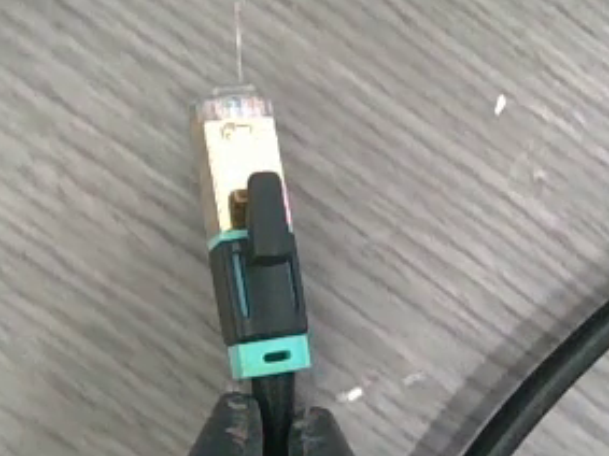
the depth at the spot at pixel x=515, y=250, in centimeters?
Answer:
About 16.0 centimeters from the camera.
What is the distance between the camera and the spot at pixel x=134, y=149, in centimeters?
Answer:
I'd estimate 15.3 centimeters.
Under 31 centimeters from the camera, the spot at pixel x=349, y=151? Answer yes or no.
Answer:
yes
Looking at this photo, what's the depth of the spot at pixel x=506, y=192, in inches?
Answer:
Somewhere near 6.4 inches.
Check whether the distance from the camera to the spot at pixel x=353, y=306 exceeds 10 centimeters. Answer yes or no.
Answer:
yes
